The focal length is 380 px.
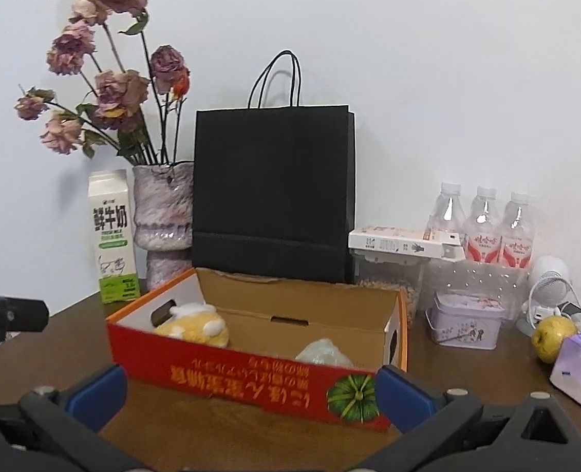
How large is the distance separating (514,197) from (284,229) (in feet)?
1.255

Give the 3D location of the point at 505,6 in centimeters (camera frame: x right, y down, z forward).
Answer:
(38.4, -41.0, 50.2)

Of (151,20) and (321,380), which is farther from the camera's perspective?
(151,20)

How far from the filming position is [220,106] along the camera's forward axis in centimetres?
68.0

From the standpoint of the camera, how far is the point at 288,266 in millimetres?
578

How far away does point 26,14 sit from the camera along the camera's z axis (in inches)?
29.65

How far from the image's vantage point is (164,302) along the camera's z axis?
0.508 metres

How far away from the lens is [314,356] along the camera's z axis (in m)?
0.368

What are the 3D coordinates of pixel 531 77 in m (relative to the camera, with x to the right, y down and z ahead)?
(0.417, -0.281, 0.518)

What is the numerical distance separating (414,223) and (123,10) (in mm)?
550

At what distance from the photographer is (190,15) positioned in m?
0.655

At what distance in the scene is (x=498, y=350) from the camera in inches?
19.45

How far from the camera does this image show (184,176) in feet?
2.010

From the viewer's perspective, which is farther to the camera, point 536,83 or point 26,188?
point 26,188

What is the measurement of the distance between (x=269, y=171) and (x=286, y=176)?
2.7cm

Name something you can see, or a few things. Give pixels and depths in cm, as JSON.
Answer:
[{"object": "open red cardboard box", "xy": [251, 382], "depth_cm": 35.7}, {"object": "milk carton", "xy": [113, 244], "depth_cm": 61.4}, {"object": "yellow-green apple", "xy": [555, 339], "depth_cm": 41.8}, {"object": "yellow-and-white plush toy", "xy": [198, 324], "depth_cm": 43.8}, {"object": "small tin", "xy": [465, 323], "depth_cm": 49.7}, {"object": "black paper bag", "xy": [275, 195], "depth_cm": 56.9}]

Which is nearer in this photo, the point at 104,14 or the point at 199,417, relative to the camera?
the point at 199,417

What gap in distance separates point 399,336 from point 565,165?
45.2cm
